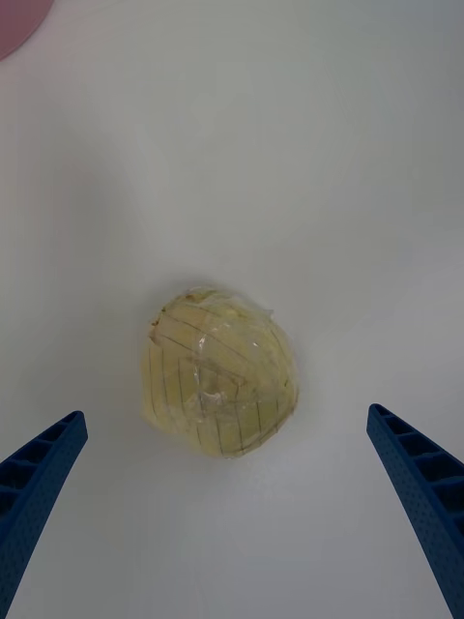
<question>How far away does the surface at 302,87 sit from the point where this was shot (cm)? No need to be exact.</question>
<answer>Approximately 21cm.</answer>
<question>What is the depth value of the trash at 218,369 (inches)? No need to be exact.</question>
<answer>Approximately 5in.</answer>
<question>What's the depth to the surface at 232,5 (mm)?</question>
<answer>Approximately 209mm.</answer>
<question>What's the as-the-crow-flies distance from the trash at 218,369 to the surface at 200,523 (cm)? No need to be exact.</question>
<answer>Approximately 10cm.</answer>
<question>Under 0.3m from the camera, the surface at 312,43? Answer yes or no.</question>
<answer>Yes.</answer>
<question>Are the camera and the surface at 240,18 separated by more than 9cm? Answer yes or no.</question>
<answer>Yes.</answer>
